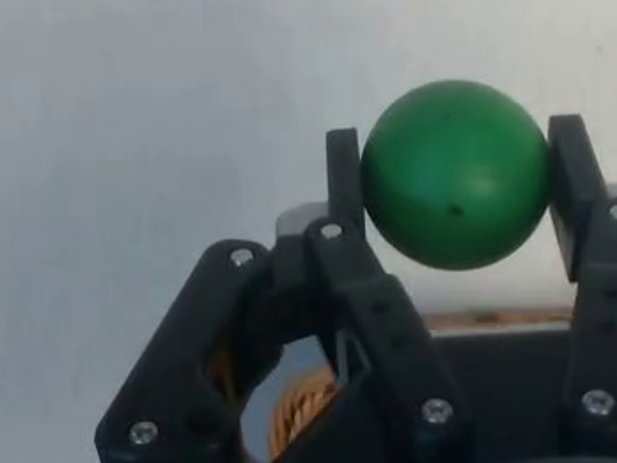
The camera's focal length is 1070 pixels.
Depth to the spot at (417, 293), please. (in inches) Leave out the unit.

17.3

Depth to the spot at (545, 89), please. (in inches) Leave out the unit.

15.5

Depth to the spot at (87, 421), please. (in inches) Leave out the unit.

19.3

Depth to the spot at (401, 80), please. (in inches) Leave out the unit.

15.6

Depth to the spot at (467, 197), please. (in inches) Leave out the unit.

8.1

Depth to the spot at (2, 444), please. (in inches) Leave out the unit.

19.8

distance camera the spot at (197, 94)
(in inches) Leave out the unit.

15.9

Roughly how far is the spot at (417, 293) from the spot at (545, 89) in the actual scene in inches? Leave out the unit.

3.9

